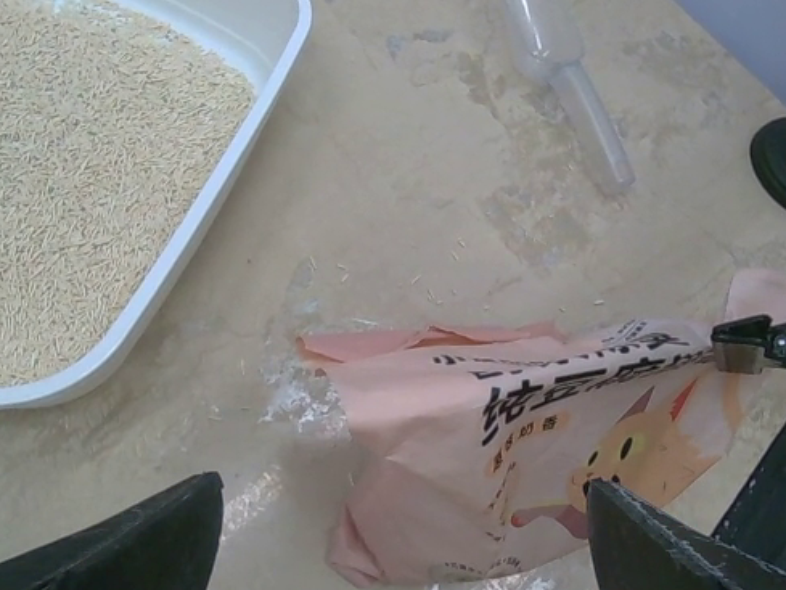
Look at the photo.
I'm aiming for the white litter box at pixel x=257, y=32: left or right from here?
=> Left.
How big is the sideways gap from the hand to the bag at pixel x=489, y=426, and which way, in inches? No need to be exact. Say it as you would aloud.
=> One inch right.
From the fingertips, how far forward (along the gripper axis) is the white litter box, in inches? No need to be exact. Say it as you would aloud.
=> Sixteen inches.
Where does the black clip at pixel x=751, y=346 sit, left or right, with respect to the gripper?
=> Right.
